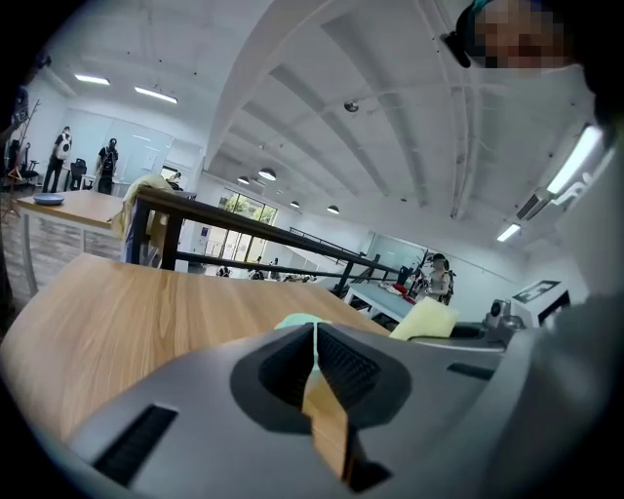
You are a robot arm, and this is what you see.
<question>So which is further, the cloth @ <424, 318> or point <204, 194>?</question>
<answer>point <204, 194></answer>
